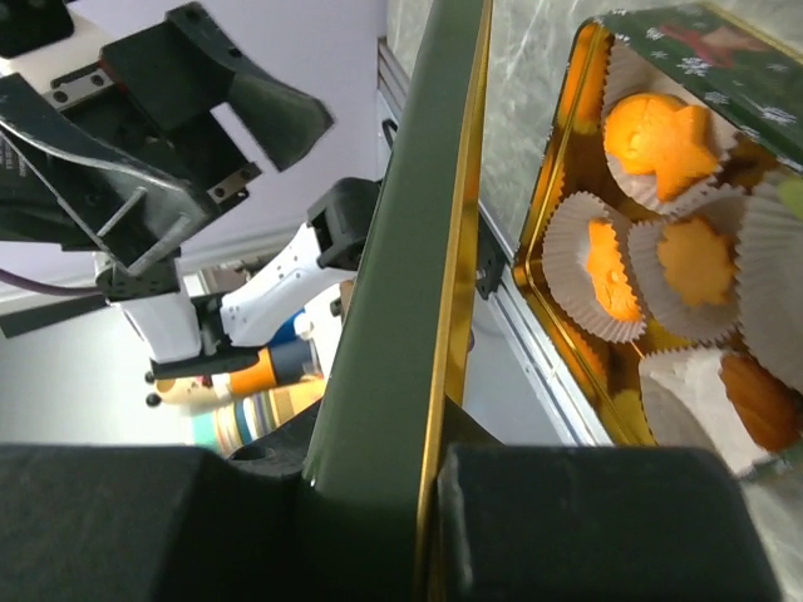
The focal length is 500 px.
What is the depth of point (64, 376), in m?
2.808
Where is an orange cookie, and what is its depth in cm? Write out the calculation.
Location: (695, 260)
Endpoints: (690, 219), (702, 302)
Span in the image = sqrt((702 - 690)^2 + (302 - 219)^2) = 84 px
Actual span ≈ 3.8 cm
Distance = focal length * actual span / span in the image = 500 * 3.8 / 84 = 22.6 cm
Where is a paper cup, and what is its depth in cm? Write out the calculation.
Location: (567, 243)
Endpoints: (578, 194), (601, 337)
Span in the image = sqrt((601 - 578)^2 + (337 - 194)^2) = 145 px
Actual span ≈ 8.6 cm
Distance = focal length * actual span / span in the image = 500 * 8.6 / 145 = 29.7 cm
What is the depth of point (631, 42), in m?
0.181
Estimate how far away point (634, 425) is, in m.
0.268
